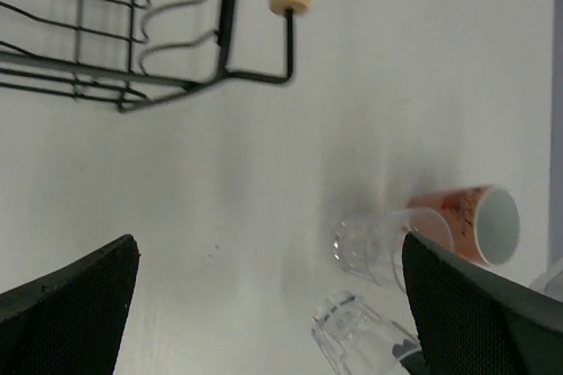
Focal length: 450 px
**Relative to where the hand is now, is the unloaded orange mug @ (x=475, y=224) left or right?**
Right.

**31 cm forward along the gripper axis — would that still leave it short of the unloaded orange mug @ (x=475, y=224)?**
No.

